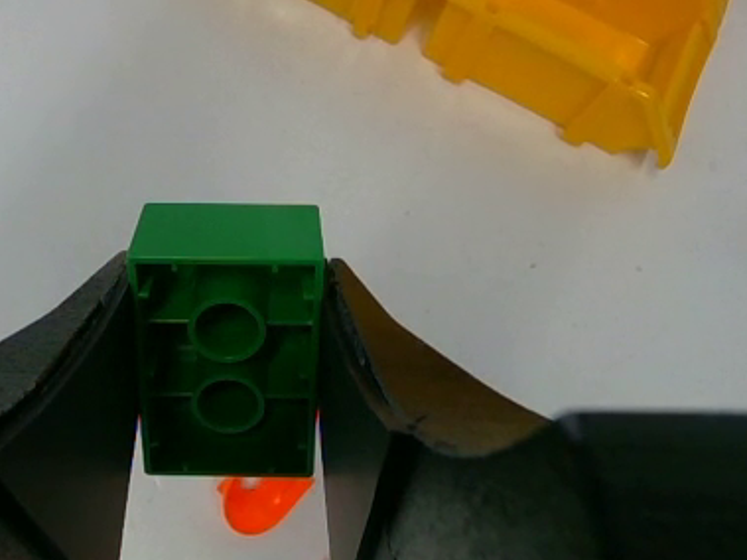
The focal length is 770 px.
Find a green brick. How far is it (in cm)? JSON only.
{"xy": [227, 280], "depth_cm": 12.7}
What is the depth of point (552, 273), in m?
0.473
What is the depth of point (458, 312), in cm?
45.7
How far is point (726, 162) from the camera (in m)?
0.516
